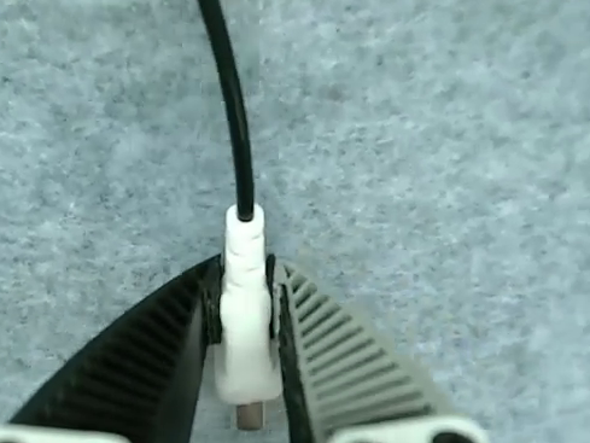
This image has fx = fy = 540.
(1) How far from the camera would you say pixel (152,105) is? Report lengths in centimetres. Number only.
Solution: 10.4
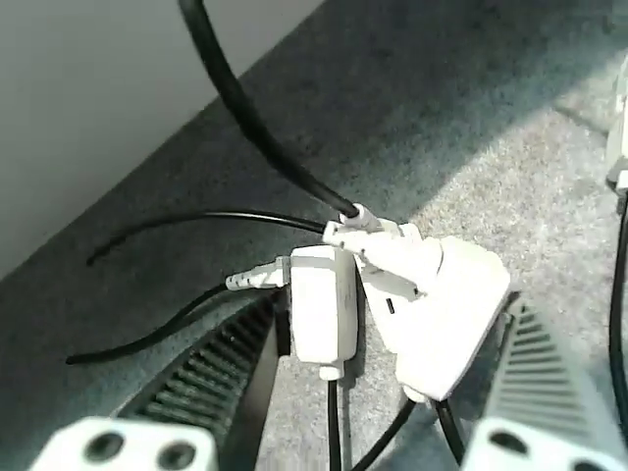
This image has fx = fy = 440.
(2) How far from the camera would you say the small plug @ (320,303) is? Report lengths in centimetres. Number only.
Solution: 17.3
